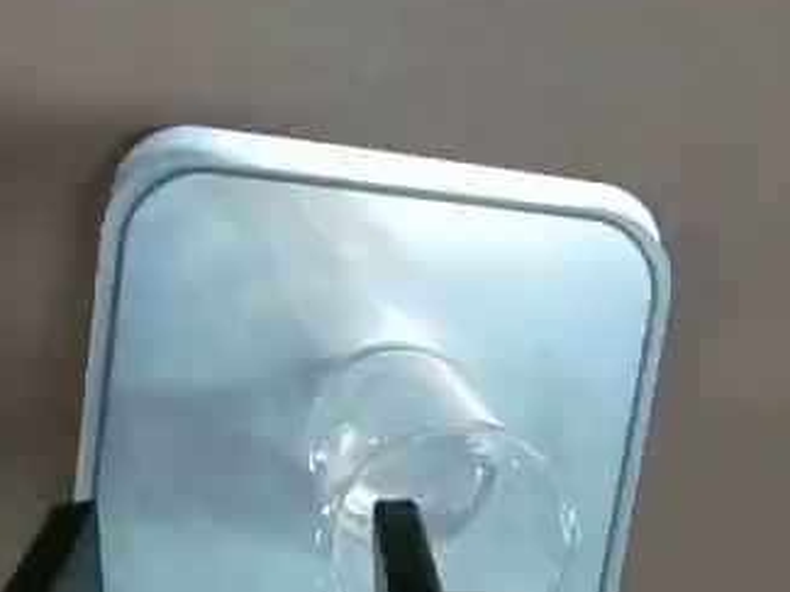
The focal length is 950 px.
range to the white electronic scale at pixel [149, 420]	23.0 centimeters.
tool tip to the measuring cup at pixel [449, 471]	6.7 centimeters.
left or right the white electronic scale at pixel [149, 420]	Left.
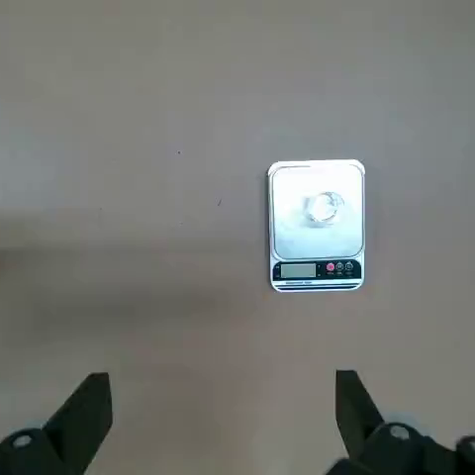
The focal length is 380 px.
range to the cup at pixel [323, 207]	57.5 centimeters.
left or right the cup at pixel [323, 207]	Right.
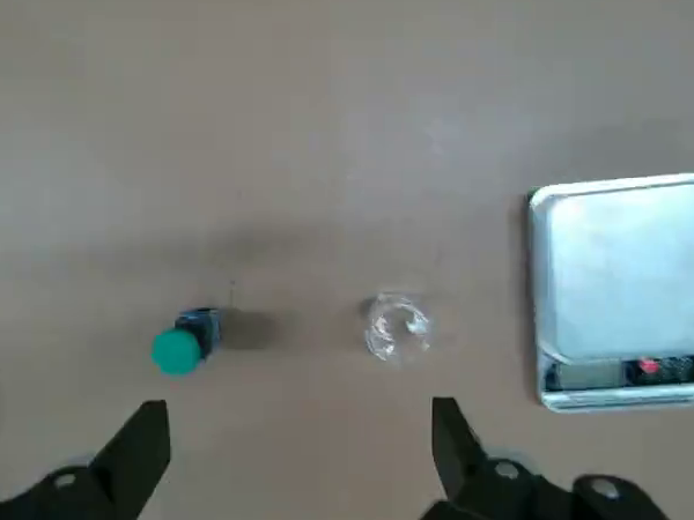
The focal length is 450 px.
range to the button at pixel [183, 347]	34.4 centimeters.
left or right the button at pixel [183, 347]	Left.
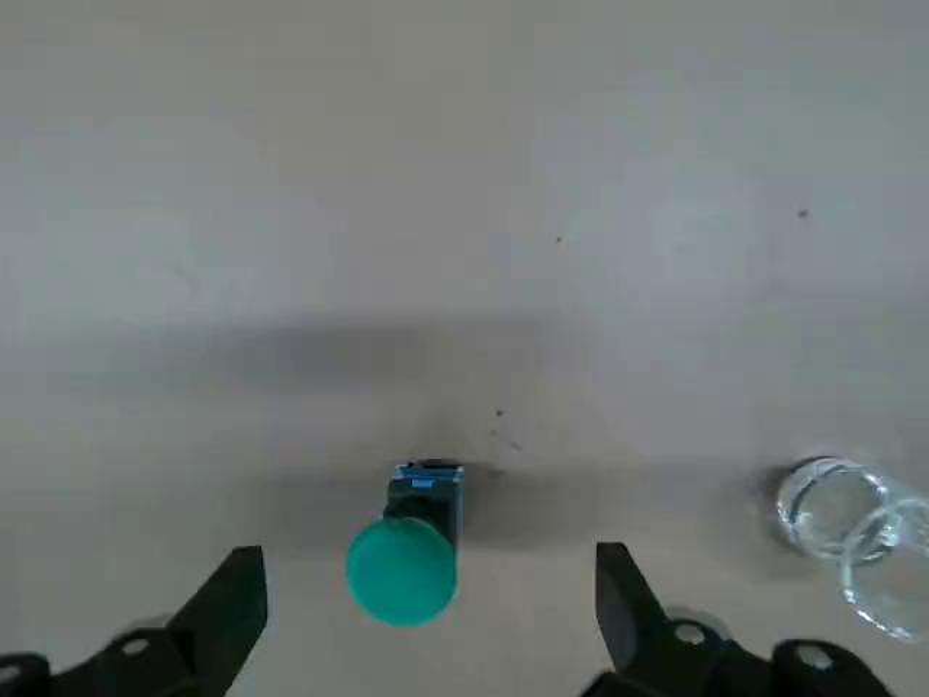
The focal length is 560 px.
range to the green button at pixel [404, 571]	18.6 centimeters.
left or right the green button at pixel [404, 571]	Left.
